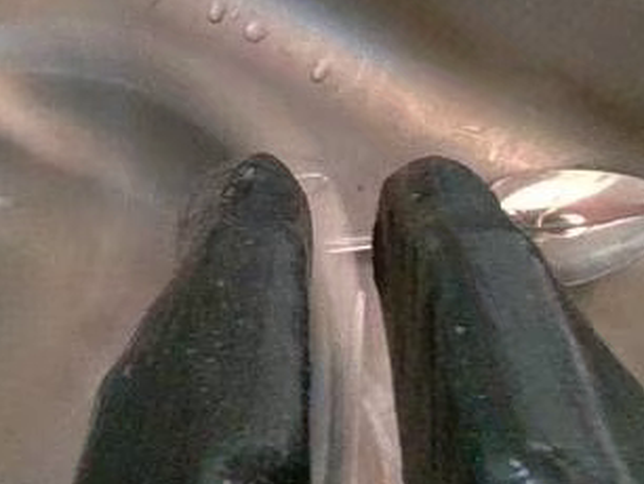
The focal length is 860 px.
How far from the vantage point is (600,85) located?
0.862 feet

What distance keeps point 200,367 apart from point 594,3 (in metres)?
0.212

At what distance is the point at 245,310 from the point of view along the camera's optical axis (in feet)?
0.222

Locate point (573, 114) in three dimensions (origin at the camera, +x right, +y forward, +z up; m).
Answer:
(0.082, 0.276, 0.042)

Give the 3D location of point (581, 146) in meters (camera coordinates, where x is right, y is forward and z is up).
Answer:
(0.086, 0.283, 0.033)

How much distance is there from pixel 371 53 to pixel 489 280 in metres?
0.229

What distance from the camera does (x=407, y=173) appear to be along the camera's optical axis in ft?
0.311

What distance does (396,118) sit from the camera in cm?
29.0

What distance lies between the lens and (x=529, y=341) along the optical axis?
0.066 metres

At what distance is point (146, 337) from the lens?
6.8 centimetres

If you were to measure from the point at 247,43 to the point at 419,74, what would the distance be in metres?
0.062

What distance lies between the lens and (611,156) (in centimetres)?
28.1

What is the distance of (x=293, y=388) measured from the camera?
0.207 ft

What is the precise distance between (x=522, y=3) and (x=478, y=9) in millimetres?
15

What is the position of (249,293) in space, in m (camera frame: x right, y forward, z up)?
(-0.006, 0.069, -0.004)

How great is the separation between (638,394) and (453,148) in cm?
22.7

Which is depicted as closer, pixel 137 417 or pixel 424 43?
pixel 137 417

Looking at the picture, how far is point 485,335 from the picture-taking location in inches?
2.63

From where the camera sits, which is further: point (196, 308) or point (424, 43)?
point (424, 43)

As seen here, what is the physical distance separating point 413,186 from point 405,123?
0.676 ft
